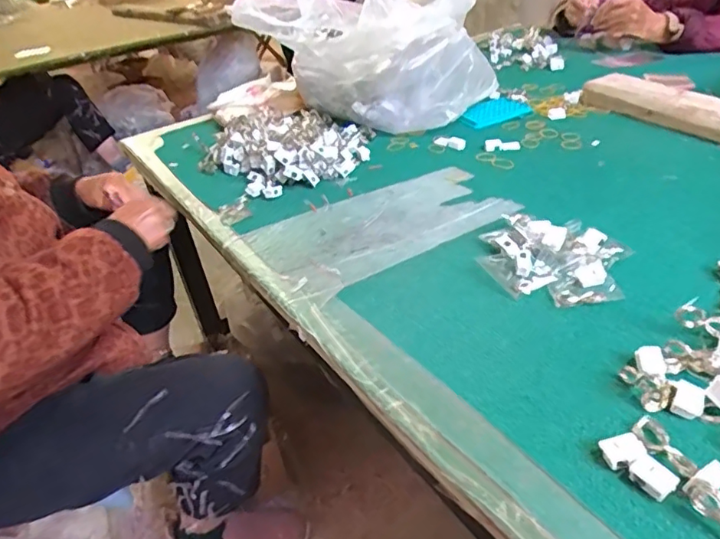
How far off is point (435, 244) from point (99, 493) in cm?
53.9

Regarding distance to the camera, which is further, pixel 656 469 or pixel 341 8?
pixel 341 8

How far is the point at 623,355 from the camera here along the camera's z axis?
0.512 metres

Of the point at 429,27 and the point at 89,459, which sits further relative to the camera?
the point at 429,27

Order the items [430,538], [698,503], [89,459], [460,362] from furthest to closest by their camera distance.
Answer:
[430,538], [89,459], [460,362], [698,503]

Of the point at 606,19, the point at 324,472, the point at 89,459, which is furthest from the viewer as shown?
the point at 606,19

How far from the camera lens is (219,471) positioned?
0.699m

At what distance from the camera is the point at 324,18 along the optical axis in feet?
3.340

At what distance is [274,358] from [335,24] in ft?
2.185

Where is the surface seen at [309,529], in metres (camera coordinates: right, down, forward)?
(-0.092, 0.468, 0.998)

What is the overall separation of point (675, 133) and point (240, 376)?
0.776 m

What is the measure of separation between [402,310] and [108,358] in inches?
17.97

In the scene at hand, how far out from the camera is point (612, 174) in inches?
31.75

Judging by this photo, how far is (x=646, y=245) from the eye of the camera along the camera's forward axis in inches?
25.72

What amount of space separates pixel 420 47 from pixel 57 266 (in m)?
0.622

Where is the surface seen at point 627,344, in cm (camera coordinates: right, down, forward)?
(25.1, 7.1, 52.1)

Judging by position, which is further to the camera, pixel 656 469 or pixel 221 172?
pixel 221 172

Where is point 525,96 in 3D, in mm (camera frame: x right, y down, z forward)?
(328, -343, 1103)

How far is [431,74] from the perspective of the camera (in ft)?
3.094

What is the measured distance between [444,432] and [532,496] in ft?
0.281

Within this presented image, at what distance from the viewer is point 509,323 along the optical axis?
1.844 feet

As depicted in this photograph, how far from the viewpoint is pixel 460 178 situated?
0.856m

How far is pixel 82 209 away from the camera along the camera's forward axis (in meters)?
0.847
